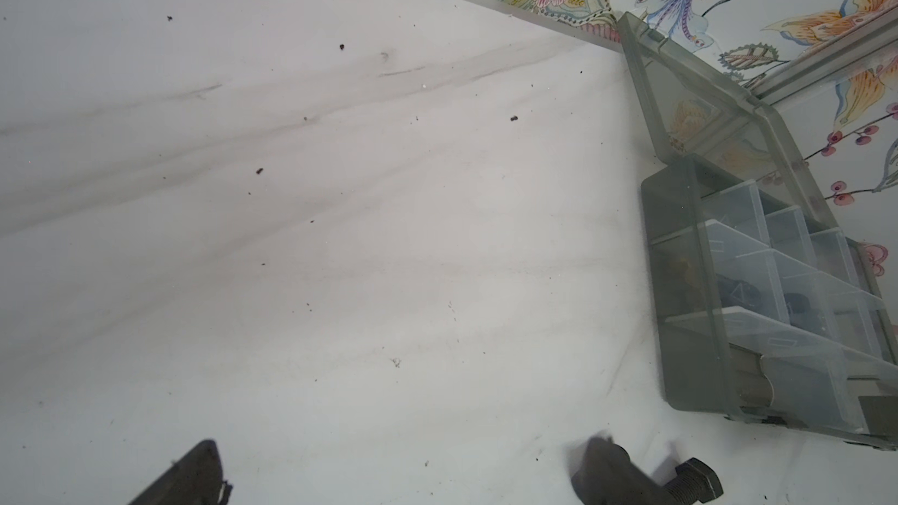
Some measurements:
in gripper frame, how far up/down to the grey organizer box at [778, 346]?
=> 11.9cm down
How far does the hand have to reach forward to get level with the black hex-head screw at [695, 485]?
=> 9.1cm
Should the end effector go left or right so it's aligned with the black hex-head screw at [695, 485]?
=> right
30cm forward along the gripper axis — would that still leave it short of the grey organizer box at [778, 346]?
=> nope
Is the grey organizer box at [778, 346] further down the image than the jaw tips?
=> nope
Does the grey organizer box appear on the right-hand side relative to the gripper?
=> yep
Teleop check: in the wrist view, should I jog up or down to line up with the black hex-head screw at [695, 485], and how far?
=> 15.3cm down
